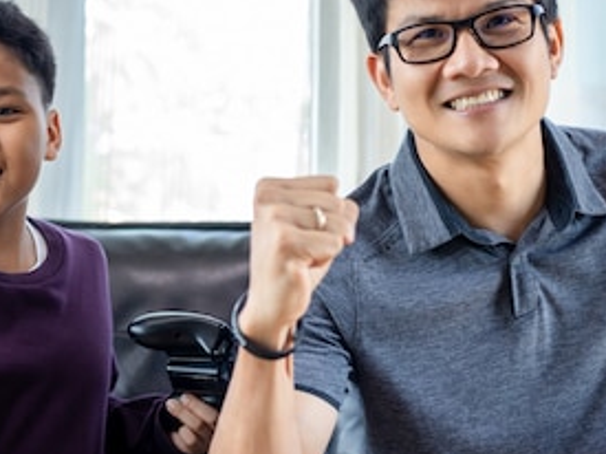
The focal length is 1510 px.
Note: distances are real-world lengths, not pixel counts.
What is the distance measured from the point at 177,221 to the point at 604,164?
80 centimetres

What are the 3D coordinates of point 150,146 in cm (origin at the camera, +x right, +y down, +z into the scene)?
(-26, -14, 259)

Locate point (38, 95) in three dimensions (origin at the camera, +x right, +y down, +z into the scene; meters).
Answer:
(-0.31, -0.15, 1.76)

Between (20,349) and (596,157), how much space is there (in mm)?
695

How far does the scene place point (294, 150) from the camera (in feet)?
8.59

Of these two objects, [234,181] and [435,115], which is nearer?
[435,115]

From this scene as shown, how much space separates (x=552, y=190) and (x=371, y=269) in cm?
23

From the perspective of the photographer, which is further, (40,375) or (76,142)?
(76,142)

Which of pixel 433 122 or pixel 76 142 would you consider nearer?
pixel 433 122

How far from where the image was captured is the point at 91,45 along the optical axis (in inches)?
102

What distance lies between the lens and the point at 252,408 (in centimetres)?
145

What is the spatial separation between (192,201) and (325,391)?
3.41ft

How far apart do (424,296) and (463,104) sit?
0.21 meters

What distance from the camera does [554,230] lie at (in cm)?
168

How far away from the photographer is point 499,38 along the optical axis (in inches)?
65.0

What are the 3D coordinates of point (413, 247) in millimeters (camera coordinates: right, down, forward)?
(122, 23, 1672)

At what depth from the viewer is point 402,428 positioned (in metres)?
1.65

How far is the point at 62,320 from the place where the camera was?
171cm

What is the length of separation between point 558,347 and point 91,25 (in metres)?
1.24

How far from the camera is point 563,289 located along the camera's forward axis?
1664 millimetres

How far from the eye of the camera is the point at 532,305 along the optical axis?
1.64 meters
